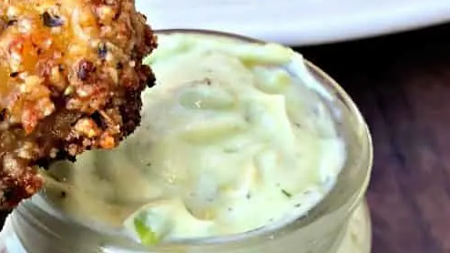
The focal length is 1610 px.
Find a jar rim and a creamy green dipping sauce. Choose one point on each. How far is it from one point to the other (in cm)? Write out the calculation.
Jar rim: at (268, 233), depth ≈ 24.5 cm
Creamy green dipping sauce: at (213, 145), depth ≈ 26.0 cm
Difference in the image plane ≈ 1.5 cm
Depth difference = 26.0 - 24.5 = 1.5 cm
Distance = √(difference in the image plane² + depth difference²) = √(1.5² + 1.5²) = 2.1 cm
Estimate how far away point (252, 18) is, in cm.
33.2
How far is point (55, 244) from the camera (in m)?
0.253
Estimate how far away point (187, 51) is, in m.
0.279
